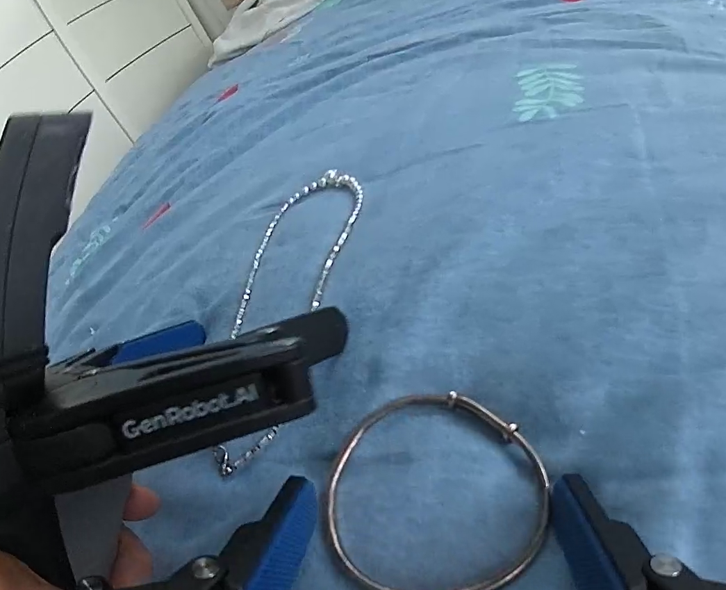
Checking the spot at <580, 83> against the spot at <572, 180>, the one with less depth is the spot at <572, 180>.
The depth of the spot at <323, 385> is 15.9 centimeters.
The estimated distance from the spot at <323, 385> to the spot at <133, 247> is 29.6 centimeters.
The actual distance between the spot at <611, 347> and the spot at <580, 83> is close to 21.2 centimeters.
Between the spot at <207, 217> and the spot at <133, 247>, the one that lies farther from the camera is the spot at <133, 247>.
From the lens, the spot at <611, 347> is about 11.9 centimeters away.
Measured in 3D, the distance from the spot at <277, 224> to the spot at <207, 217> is 9.3 centimeters.
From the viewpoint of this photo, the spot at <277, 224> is 24.9 centimeters away.
